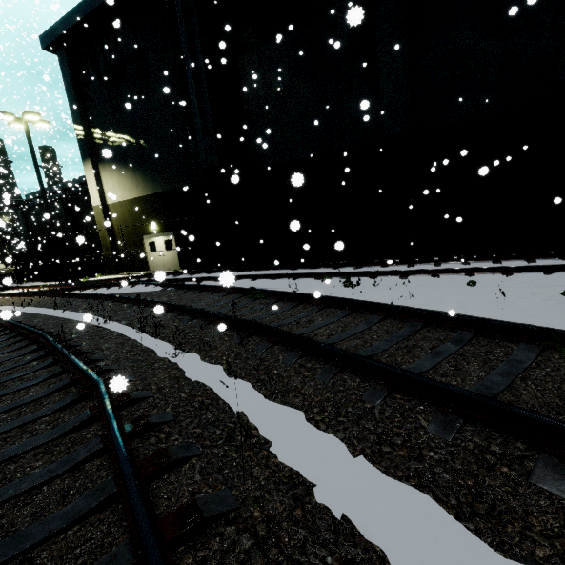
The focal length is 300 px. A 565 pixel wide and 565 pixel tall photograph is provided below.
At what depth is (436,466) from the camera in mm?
2401

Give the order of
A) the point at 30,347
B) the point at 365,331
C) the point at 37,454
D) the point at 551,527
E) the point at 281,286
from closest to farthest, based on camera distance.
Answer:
the point at 551,527 < the point at 37,454 < the point at 365,331 < the point at 30,347 < the point at 281,286

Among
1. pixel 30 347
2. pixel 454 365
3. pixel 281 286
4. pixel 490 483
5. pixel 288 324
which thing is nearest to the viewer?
pixel 490 483

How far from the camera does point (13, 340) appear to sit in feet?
23.6

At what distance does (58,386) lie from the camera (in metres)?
4.40

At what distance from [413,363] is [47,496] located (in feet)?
13.2

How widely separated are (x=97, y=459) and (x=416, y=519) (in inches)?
110

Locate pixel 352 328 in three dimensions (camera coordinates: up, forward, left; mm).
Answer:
(-839, 5490, -1256)

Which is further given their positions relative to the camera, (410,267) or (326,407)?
(410,267)

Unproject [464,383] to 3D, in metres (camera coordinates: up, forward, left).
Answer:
(-1.14, 3.41, -2.04)

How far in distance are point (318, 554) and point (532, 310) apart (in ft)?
19.6

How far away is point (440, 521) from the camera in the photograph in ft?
6.62

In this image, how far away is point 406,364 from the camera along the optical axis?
399 cm

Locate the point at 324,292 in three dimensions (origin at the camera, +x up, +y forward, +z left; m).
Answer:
(-0.31, 9.15, -1.26)

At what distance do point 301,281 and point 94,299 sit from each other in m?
7.91

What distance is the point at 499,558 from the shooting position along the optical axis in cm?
176

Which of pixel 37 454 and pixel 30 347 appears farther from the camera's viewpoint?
pixel 30 347

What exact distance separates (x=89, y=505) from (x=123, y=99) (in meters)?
22.9

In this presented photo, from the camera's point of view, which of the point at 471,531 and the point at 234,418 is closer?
the point at 471,531

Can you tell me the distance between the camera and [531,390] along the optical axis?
3161 mm

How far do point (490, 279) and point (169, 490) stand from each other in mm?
8557

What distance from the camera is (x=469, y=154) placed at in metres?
11.6

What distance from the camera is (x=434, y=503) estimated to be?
84.1 inches
